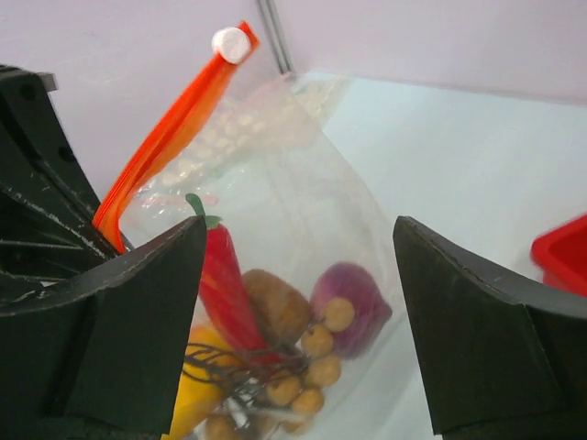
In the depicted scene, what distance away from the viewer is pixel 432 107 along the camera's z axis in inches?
26.01

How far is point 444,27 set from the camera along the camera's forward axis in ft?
1.90

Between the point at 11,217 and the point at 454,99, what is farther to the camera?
the point at 454,99

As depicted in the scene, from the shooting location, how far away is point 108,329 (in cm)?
7.5

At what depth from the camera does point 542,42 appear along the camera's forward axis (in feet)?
1.66

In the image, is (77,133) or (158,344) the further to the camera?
(77,133)

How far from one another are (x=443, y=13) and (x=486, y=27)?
0.07 m

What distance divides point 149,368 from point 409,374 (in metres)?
0.35

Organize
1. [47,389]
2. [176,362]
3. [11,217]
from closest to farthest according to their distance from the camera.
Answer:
[47,389] → [176,362] → [11,217]

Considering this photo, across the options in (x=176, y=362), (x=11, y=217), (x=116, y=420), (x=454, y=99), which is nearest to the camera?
(x=116, y=420)

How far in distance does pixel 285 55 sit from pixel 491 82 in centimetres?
46.5

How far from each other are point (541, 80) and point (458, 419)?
0.61 metres

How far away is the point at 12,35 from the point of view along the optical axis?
0.58 m

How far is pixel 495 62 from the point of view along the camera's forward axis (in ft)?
1.84

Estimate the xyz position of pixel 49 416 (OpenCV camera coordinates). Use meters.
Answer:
(-0.043, 0.032, 0.060)

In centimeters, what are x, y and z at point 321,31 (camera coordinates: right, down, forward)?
(4.3, -40.0, 73.8)

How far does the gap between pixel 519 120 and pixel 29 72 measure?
0.63 metres

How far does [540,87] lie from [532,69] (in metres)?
0.03

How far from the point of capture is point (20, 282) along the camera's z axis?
0.608 ft

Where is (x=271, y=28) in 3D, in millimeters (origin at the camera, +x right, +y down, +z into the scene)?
(-65, -450, 818)

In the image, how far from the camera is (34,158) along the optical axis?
0.617 ft

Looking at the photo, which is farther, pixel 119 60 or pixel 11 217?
pixel 119 60

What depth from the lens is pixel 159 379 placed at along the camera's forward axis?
102 mm
